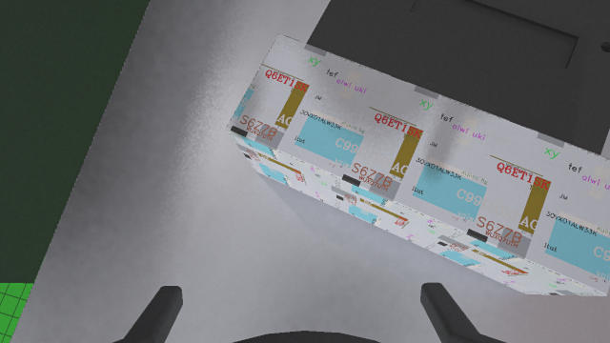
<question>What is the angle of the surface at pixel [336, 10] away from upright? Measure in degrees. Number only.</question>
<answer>90</answer>
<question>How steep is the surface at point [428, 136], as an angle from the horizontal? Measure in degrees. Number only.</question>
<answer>0</answer>
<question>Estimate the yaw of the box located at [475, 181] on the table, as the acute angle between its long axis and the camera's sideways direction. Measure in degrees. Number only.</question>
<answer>26</answer>
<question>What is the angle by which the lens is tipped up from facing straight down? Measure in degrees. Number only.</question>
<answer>17</answer>
